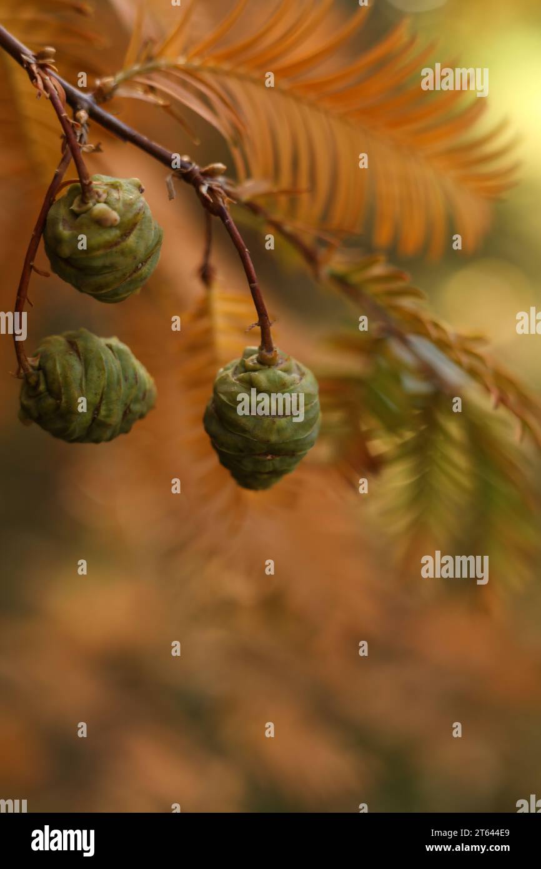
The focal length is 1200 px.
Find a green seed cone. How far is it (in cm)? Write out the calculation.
Location: (260, 434)
Edge pixels: (253, 487), (278, 352)
Span in pixels = √((278 - 253)² + (487 - 352)²) = 137 px
Real span ≈ 2.0 cm
Depth = focal length · real span / span in pixels = 1200 · 2.0 / 137 = 17.5 cm
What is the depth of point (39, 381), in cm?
17.1
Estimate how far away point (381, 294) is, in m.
0.221
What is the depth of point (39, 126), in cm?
22.9
